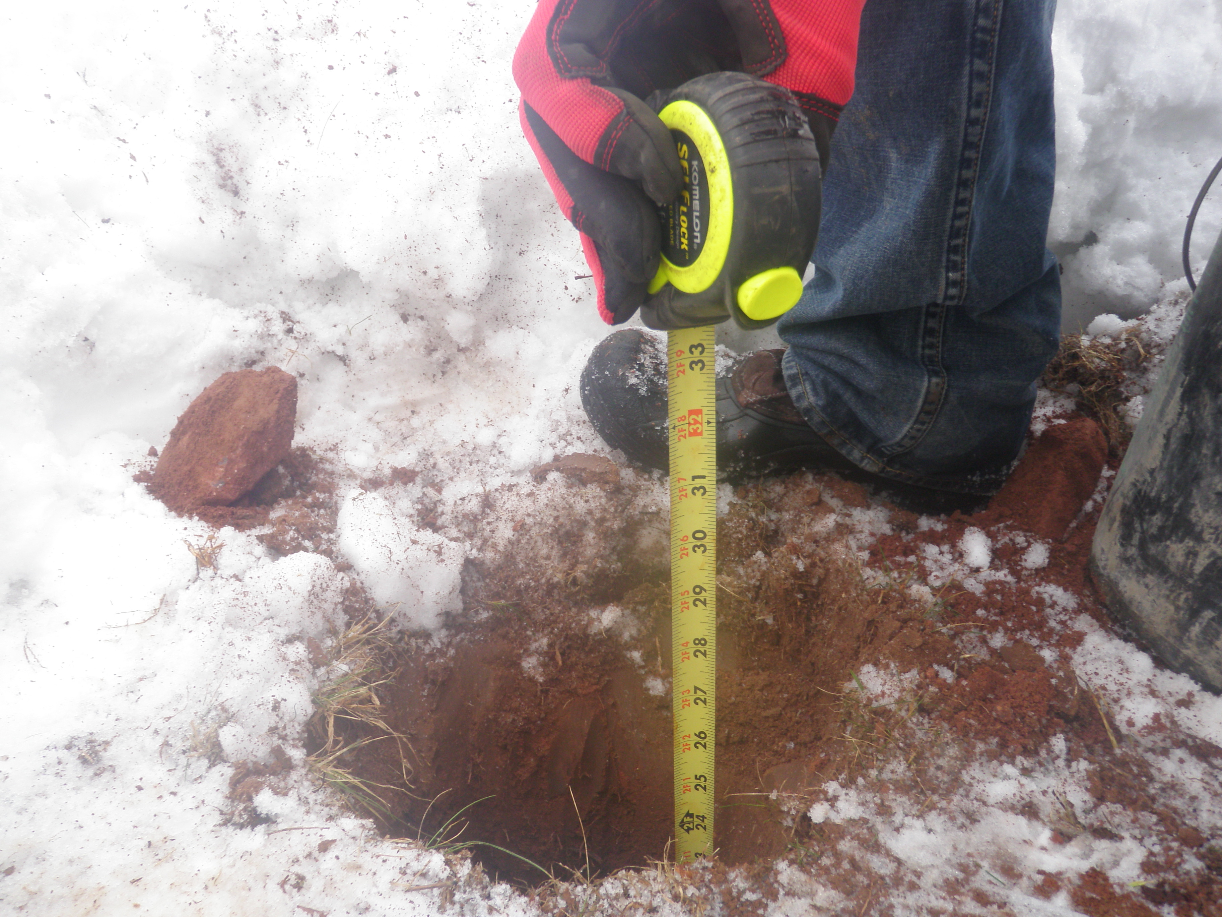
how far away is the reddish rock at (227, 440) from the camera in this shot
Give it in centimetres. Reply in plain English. It's about 40.7 cm away.
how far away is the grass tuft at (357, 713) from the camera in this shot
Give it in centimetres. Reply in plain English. It's about 36.1 cm away.
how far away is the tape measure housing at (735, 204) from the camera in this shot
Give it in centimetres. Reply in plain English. It's about 24.5 cm away.
